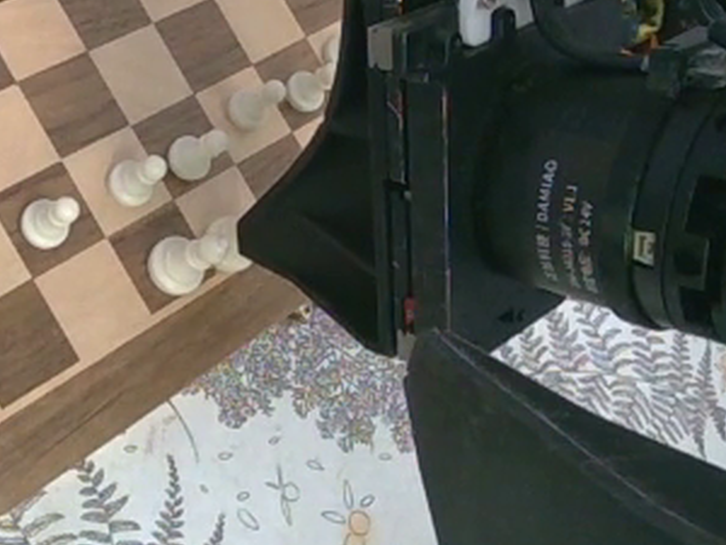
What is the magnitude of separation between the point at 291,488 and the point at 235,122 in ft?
0.443

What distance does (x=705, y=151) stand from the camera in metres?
0.219

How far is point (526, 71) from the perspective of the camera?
0.250m

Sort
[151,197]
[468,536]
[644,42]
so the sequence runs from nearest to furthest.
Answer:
[468,536] < [151,197] < [644,42]

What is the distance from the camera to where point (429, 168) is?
244 mm

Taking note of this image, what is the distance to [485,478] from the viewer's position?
0.126 m

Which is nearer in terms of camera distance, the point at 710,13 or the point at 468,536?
the point at 468,536

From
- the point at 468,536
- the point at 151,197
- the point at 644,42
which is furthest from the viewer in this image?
the point at 644,42

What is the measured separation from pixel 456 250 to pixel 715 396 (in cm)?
33.0

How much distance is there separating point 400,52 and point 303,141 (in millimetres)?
172

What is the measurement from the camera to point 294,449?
1.288ft

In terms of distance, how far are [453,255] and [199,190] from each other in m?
0.138

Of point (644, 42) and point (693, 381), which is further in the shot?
point (693, 381)

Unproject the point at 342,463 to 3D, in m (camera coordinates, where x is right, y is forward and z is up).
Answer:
(-0.010, 0.404, -0.072)

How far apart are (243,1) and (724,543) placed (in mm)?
344

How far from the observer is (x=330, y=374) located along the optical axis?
1.346ft

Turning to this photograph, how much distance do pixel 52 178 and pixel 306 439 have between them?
0.139 meters

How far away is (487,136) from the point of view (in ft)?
0.813

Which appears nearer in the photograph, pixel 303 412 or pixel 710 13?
pixel 303 412

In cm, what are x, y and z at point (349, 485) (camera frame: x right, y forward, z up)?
(-0.7, 40.4, -8.0)

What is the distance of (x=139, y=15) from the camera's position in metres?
0.365

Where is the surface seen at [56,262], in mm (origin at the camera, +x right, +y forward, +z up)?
(-99, 324, 3)

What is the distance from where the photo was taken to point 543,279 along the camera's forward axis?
0.252m
